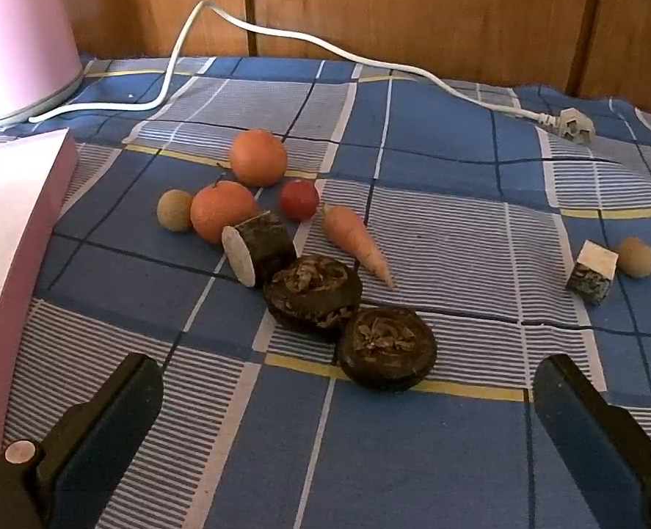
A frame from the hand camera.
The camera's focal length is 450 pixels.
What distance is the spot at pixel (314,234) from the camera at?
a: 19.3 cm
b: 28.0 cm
b
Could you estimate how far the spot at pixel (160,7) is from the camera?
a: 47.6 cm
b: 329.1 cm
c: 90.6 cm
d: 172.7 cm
a
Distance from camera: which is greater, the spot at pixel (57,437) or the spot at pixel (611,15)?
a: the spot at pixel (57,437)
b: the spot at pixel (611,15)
b
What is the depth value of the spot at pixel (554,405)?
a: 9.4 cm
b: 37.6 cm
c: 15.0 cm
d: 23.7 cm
a
